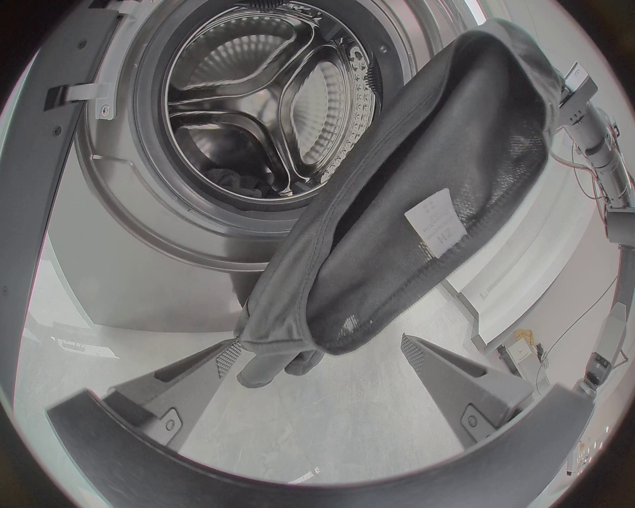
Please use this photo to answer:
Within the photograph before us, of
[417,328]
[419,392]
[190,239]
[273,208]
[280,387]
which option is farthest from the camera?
[417,328]

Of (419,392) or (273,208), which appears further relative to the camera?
(419,392)

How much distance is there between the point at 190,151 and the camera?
0.311 metres

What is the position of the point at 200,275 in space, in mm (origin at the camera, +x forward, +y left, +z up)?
(221, 171, -32)

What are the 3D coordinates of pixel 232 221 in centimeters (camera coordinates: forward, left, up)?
(19.8, 10.4, 3.9)

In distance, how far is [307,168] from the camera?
1.633 feet

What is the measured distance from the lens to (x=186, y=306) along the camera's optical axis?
250 mm

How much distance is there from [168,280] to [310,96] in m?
0.501

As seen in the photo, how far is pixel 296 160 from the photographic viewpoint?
18.18 inches

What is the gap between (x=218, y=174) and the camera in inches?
11.34

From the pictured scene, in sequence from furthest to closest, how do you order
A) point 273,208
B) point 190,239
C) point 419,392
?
point 419,392 > point 273,208 > point 190,239

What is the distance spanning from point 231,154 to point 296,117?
190mm

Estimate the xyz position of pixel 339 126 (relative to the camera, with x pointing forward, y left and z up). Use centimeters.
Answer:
(42.4, -6.4, 36.5)

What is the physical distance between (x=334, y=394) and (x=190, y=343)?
37.7 centimetres

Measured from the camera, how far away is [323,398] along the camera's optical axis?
35.5 centimetres

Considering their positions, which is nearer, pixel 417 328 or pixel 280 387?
pixel 280 387

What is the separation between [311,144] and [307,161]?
5.6 cm

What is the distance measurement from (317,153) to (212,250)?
0.426 m

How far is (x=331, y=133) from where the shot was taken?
0.442 meters

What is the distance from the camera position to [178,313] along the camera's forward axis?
0.832 ft

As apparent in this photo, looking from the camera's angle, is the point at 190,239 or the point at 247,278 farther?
the point at 247,278

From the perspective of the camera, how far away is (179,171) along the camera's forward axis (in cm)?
15.3

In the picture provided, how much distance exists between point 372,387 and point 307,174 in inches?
27.63
